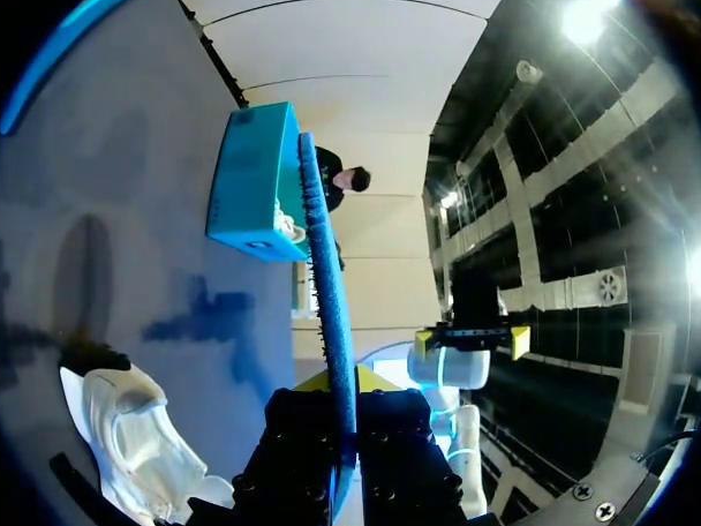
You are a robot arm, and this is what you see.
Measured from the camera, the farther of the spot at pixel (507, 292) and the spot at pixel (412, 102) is the spot at pixel (507, 292).
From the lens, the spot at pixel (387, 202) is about 2.87 meters away.
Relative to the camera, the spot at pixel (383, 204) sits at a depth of 2.86 meters.
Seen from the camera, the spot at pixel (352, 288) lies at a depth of 2.45 meters.
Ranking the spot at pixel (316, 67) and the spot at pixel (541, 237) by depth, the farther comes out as the spot at pixel (541, 237).
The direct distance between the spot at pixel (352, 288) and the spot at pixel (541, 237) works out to 3.54 meters.
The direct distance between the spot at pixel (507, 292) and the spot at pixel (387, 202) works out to 3.33 meters.
